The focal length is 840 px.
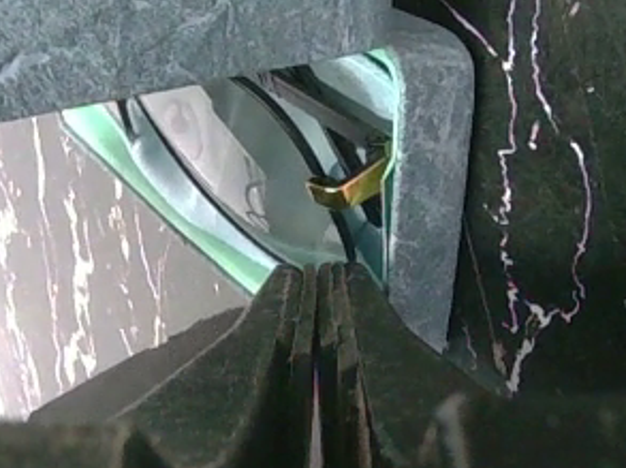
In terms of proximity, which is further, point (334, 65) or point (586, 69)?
point (334, 65)

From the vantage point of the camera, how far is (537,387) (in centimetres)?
13.8

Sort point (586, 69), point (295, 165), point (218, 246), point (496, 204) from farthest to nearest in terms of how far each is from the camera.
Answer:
point (218, 246)
point (295, 165)
point (496, 204)
point (586, 69)

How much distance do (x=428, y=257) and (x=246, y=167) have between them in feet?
0.196

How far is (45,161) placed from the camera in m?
0.353

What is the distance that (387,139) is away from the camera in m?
0.143

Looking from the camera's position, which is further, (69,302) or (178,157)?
(69,302)

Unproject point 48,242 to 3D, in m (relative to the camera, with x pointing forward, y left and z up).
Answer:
(0.381, 0.119, -0.003)

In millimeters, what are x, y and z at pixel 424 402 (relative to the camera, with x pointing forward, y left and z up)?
(85, -11, -17)

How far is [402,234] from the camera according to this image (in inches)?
5.34

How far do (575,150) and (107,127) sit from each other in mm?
151

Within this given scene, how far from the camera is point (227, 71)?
0.103 metres

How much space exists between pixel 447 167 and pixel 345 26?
0.108ft

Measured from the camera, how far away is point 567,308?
0.128 meters

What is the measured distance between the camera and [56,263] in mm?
378

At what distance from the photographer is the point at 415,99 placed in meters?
0.125

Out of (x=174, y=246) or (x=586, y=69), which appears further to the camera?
(x=174, y=246)

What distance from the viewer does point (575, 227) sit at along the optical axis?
0.403 ft

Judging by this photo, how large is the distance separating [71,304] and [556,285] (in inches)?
11.18

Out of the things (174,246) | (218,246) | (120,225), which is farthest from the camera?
(120,225)

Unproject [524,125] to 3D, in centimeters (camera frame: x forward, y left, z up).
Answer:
(12.6, -3.2, 1.7)

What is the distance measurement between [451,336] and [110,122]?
4.87 inches

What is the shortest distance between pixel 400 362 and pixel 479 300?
0.170 feet
